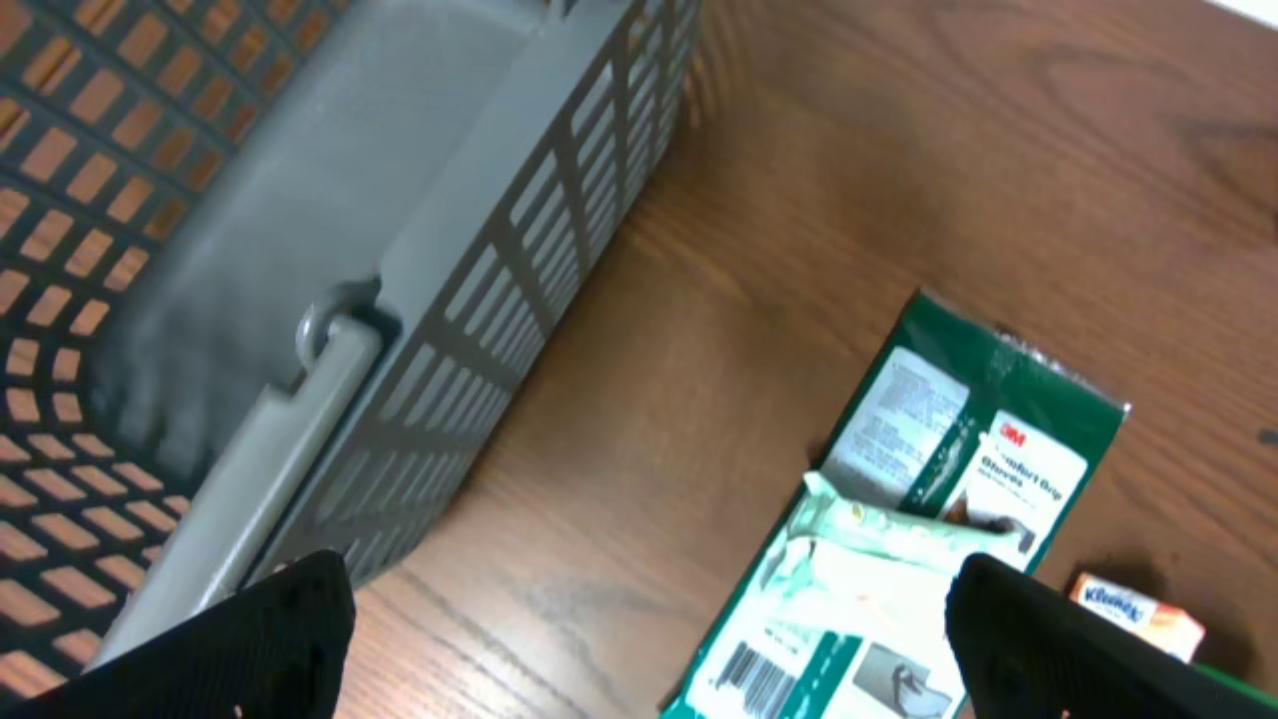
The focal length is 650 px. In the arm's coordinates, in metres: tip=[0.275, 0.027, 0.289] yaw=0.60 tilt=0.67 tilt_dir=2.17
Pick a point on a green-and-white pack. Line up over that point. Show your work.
Green-and-white pack: pixel (973, 432)
Where the gripper would land: (641, 525)
Offset right in the picture ≈ 0.195 m
Offset up in the picture ≈ 0.055 m
Picture right, in the arm's axes = (cos(yaw), sin(yaw)) = (cos(0.60), sin(0.60)) = (0.825, 0.565)
Picture up, in the arm's axes = (-sin(yaw), cos(yaw)) = (-0.565, 0.825)
Move = offset right * picture right + offset up * picture up = 0.195 * (0.825, 0.565) + 0.055 * (-0.565, 0.825) = (0.130, 0.156) m
Target = tip + move = (0.275, 0.027) + (0.130, 0.156) = (0.405, 0.183) m
Length of the move = sqrt(0.130^2 + 0.156^2) = 0.203 m
Lined up to begin with (within 0.02 m)? 0.203 >= 0.02, so no
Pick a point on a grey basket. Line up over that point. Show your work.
Grey basket: pixel (482, 188)
Where the gripper would land: (641, 525)
Offset right in the picture ≈ -0.035 m
Offset up in the picture ≈ 0.078 m
Picture right, in the arm's axes = (cos(yaw), sin(yaw)) = (cos(0.60), sin(0.60)) = (0.825, 0.565)
Picture up, in the arm's axes = (-sin(yaw), cos(yaw)) = (-0.565, 0.825)
Move = offset right * picture right + offset up * picture up = -0.035 * (0.825, 0.565) + 0.078 * (-0.565, 0.825) = (-0.073, 0.045) m
Target = tip + move = (0.275, 0.027) + (-0.073, 0.045) = (0.202, 0.072) m
Length of the move = sqrt((-0.073)^2 + 0.045^2) = 0.086 m
Lined up to begin with (within 0.02 m)? 0.086 >= 0.02, so no
